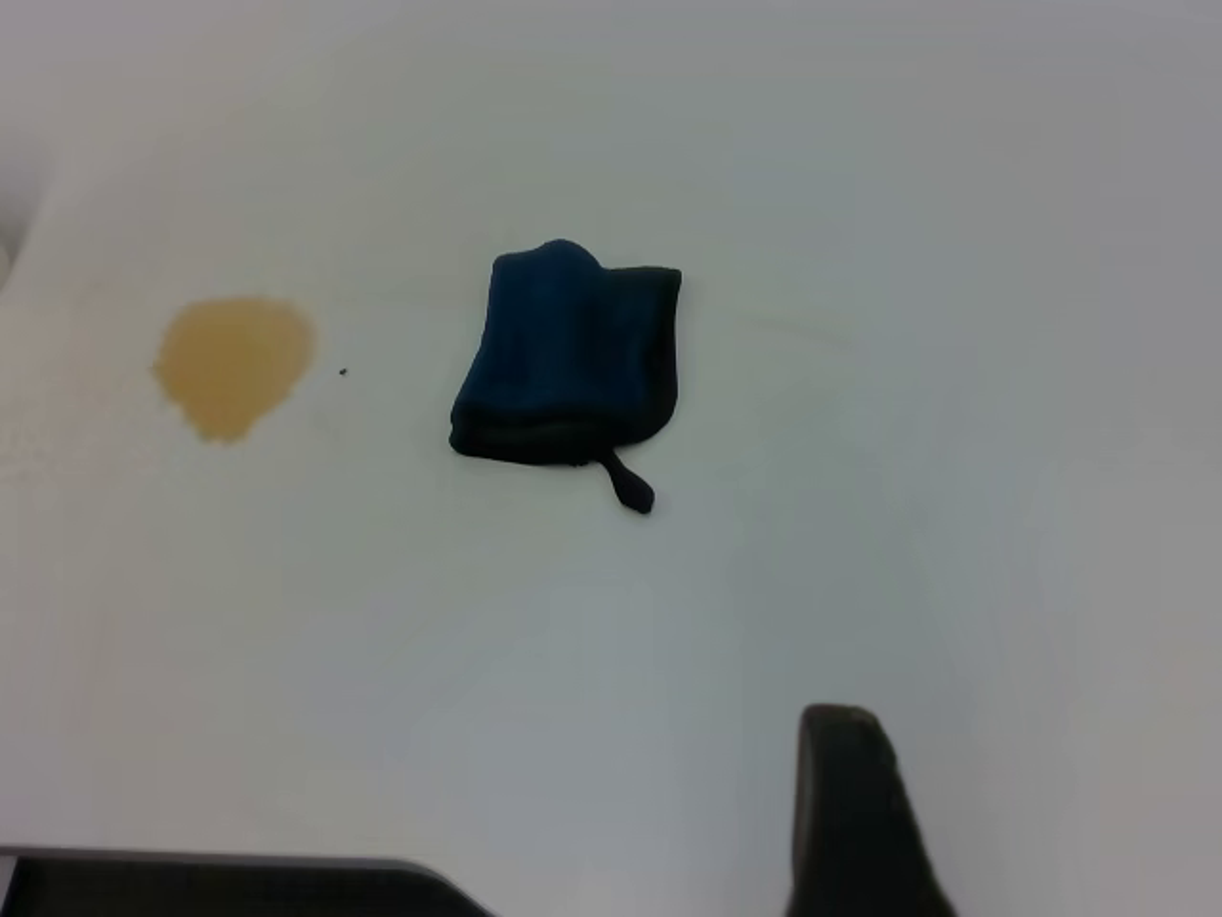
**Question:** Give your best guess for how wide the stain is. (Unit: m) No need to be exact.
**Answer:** The breadth of the stain is about 0.08 m.

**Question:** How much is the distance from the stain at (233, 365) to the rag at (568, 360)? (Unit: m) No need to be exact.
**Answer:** The 3D distance between the stain and the rag comes to 0.18 m.

